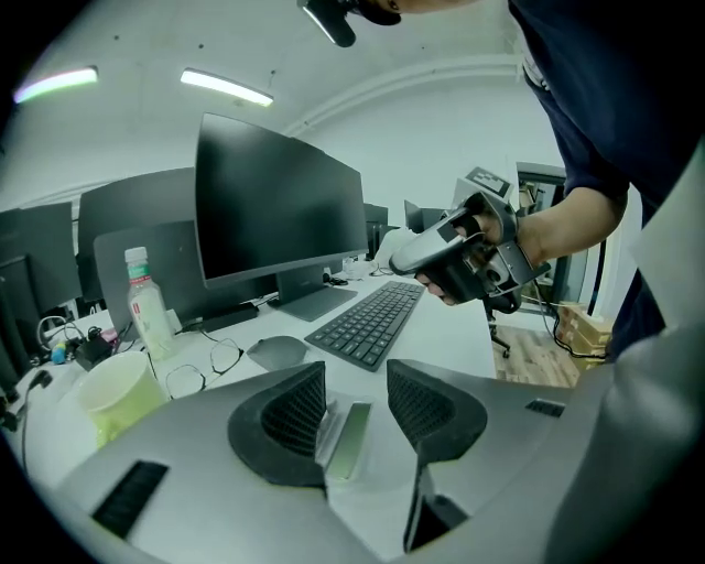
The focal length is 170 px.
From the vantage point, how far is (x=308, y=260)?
0.397 metres

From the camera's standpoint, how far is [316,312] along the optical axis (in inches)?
15.46

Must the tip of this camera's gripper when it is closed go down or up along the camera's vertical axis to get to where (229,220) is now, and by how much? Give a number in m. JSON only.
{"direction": "up", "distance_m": 0.155}

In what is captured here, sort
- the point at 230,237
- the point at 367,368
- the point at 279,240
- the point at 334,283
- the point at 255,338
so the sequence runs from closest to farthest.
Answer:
1. the point at 367,368
2. the point at 230,237
3. the point at 255,338
4. the point at 279,240
5. the point at 334,283

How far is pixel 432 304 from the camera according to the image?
41.9 cm

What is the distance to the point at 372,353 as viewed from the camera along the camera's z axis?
23.3cm

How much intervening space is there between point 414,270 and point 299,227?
0.946 ft

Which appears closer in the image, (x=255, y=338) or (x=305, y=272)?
(x=255, y=338)

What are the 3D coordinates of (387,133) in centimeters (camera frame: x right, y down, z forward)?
(43.5, -195.5, 176.4)

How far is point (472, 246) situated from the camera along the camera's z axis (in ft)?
0.571

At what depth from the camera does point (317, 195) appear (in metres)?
0.403

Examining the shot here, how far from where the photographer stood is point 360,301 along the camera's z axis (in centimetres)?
42.4

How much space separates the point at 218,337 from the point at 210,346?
1.30 inches

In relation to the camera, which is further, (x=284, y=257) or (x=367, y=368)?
(x=284, y=257)

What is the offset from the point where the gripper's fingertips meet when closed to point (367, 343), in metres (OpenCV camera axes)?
(0.013, 0.047, 0.146)

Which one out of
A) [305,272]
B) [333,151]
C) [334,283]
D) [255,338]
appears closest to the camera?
[255,338]

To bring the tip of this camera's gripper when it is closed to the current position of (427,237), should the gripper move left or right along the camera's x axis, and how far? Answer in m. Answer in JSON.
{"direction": "right", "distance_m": 0.071}

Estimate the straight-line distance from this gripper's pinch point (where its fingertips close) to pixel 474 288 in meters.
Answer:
0.176

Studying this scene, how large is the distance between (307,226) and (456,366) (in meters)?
0.410

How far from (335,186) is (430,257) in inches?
16.22

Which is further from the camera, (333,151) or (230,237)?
(333,151)

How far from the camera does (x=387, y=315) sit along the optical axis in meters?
0.346

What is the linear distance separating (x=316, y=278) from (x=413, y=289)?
314mm

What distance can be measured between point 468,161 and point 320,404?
231.9 cm

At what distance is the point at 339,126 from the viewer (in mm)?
2052

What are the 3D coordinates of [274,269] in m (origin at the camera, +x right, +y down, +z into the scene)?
(-0.162, -0.023, 0.319)

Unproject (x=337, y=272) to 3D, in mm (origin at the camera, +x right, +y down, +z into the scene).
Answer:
(-78, -38, 771)
